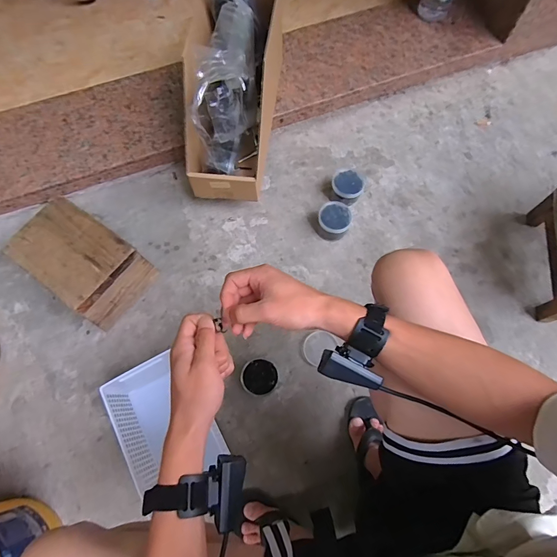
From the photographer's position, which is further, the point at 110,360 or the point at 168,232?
the point at 168,232

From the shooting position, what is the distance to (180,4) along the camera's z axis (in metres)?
1.081

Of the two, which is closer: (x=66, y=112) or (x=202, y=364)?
(x=202, y=364)

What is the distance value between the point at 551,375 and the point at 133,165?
43.64 inches

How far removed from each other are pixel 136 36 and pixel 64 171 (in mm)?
497

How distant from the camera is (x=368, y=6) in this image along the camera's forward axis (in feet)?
3.356

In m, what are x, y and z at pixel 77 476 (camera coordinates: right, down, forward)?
(-0.415, 0.409, 0.713)

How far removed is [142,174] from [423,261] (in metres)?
0.792

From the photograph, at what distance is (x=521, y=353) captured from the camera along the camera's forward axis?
0.787m

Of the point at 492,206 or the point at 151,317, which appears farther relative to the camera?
the point at 492,206

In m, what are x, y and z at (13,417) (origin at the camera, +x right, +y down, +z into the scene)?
(-0.573, 0.300, 0.748)

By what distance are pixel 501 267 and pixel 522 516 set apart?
25.48 inches

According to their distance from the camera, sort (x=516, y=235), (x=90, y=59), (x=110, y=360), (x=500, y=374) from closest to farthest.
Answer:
(x=500, y=374), (x=110, y=360), (x=516, y=235), (x=90, y=59)

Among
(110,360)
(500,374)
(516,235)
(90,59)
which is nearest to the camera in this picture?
(500,374)

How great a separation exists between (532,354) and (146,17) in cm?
139.7

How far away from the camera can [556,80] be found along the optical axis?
0.976 meters

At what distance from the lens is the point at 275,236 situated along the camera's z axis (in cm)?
90.7

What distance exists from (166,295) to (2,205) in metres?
0.462

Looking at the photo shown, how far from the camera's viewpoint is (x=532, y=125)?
0.964 metres

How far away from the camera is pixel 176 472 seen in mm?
338

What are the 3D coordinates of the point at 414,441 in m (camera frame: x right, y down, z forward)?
(0.171, 0.205, 0.434)

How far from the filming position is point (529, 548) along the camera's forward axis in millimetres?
299

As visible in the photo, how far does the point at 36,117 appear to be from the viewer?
93.0cm
